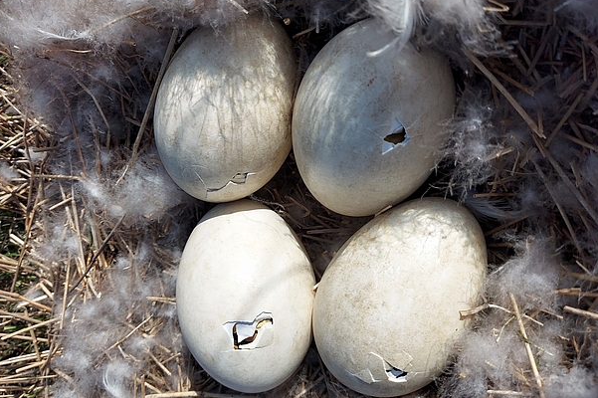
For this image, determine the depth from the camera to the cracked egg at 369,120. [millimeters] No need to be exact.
roughly 281 millimetres
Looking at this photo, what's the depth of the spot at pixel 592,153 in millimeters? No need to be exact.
roughly 273 millimetres
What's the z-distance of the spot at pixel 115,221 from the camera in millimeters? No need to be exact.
roughly 355 millimetres
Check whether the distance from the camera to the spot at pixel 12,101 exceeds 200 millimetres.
yes
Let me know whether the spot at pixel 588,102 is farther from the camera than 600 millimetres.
no
